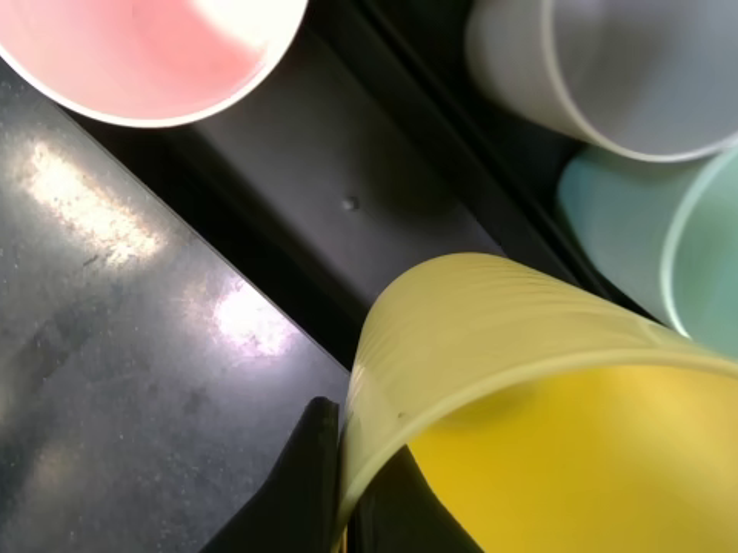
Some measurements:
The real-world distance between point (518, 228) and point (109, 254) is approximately 17cm.
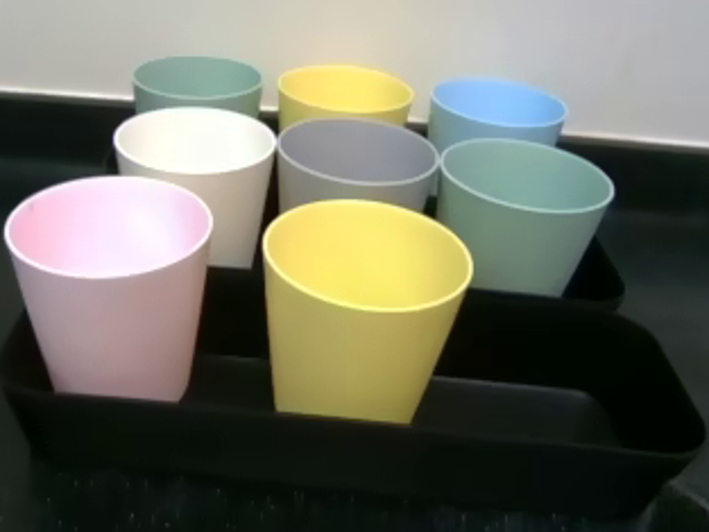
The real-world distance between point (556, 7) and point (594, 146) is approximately 9cm.
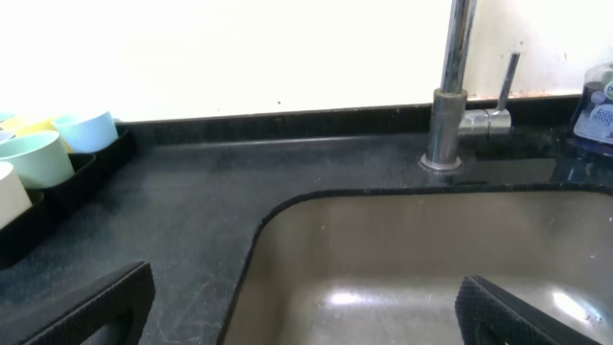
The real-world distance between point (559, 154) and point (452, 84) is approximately 19cm.
